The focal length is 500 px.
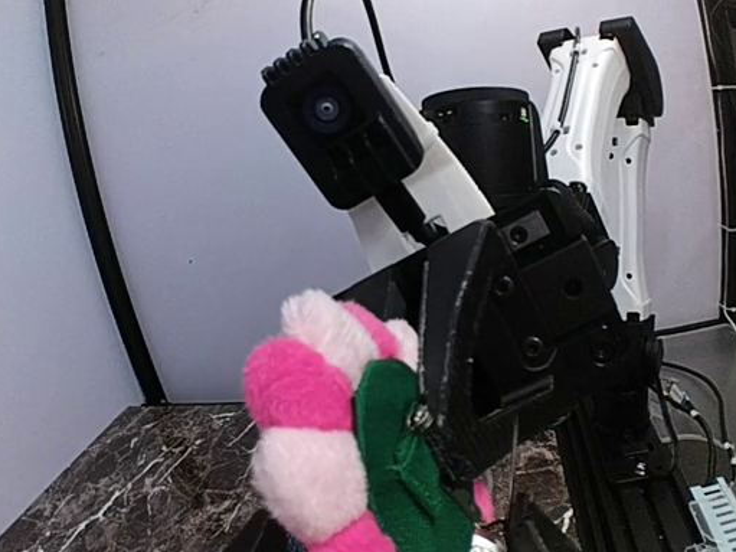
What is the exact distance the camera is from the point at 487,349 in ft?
0.464

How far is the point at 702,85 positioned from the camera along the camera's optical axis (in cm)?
54.5

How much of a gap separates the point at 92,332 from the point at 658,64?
0.978 meters

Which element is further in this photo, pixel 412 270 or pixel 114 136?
pixel 114 136

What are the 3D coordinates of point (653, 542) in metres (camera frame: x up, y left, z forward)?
(-0.230, -0.245, 0.334)

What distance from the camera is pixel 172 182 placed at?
0.744m

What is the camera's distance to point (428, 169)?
17.3cm

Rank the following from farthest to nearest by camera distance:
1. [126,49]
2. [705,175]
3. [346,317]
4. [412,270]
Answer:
[126,49] > [705,175] > [412,270] > [346,317]

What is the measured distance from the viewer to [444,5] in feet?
1.926

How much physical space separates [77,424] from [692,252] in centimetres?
99.6

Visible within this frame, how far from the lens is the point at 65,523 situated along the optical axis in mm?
504

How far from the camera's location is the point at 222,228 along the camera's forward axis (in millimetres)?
752

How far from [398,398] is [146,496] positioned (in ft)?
2.005

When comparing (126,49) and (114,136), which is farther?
(114,136)

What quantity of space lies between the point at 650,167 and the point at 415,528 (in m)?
0.681

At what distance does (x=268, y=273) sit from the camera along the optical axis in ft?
2.498

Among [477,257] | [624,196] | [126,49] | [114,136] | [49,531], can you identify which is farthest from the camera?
[114,136]

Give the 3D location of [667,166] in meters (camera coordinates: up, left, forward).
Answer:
(0.153, -0.418, 0.593)

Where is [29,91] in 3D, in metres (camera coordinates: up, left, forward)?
(0.302, 0.560, 0.645)

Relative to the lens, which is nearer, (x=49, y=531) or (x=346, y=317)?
(x=346, y=317)

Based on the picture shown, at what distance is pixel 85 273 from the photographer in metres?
0.765

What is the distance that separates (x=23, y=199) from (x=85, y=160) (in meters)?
0.143

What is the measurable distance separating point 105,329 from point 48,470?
0.914ft
